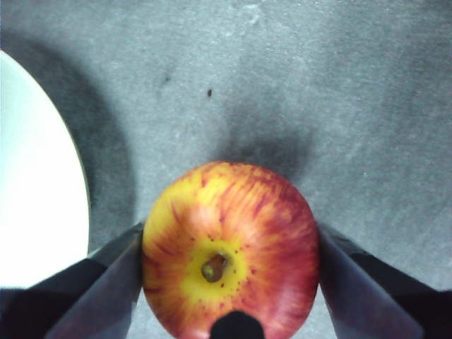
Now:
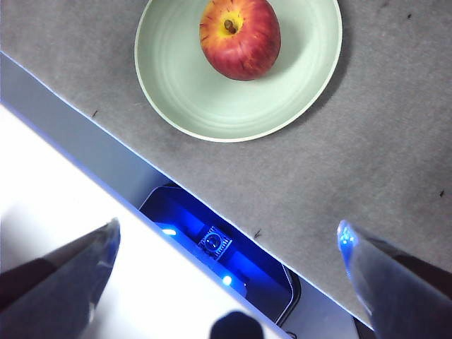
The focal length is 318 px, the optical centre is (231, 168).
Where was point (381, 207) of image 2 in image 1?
out of view
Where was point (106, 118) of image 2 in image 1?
out of view
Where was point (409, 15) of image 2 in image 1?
[209, 92]
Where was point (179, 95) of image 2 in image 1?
out of view
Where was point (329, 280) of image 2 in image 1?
out of view
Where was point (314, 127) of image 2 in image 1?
hidden
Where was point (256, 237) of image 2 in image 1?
out of view
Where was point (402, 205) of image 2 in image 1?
out of view
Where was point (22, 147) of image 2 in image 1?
out of view
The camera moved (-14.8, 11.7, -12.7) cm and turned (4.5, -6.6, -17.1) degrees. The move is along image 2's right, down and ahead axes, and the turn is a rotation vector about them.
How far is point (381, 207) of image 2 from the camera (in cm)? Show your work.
Match in image 1: out of view, so can't triangulate
Depth by eye ≈ 28.2 cm
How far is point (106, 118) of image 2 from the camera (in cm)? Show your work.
Match in image 1: out of view, so can't triangulate
Depth by eye ≈ 35.1 cm
